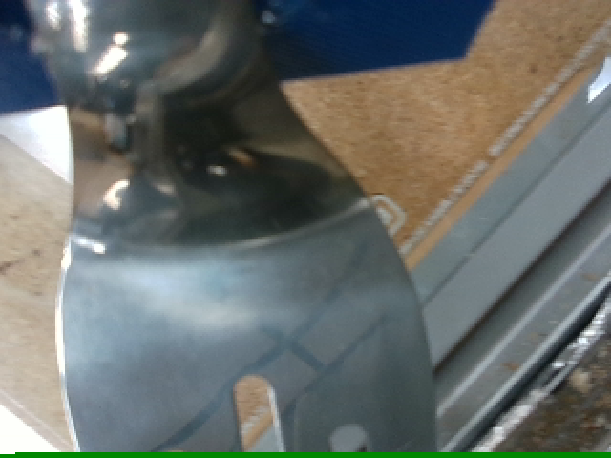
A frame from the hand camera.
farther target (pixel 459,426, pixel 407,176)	Pixel 407,176.
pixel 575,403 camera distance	18 centimetres.
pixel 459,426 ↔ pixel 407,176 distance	10 centimetres.
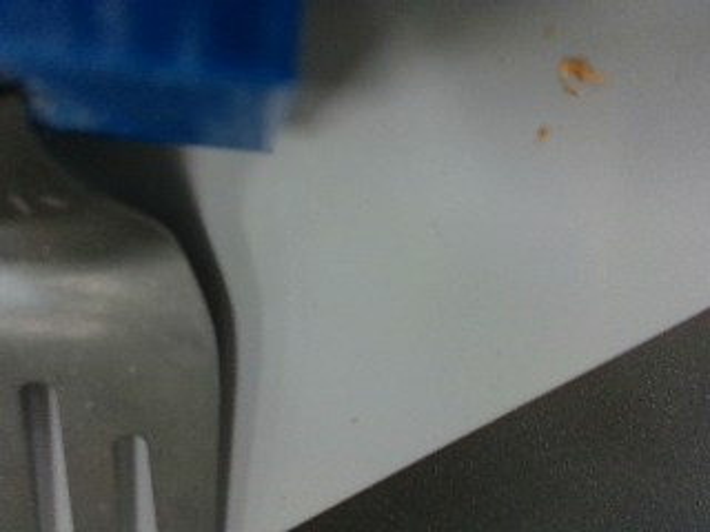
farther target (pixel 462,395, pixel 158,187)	Pixel 462,395.
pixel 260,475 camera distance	10 centimetres.
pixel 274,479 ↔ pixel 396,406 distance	2 centimetres.
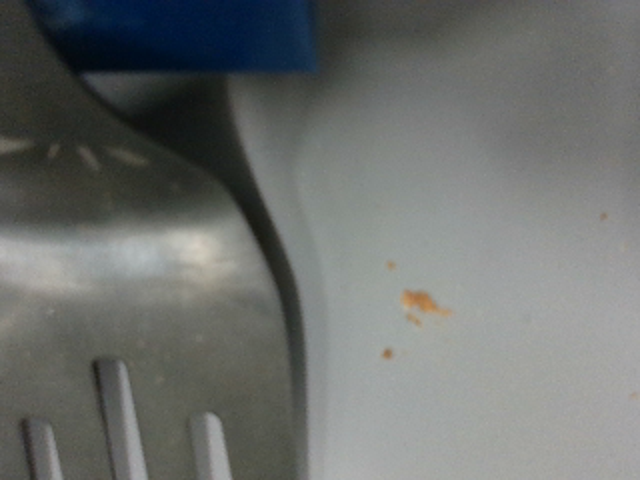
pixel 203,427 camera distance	8 centimetres.
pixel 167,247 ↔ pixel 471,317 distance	4 centimetres.
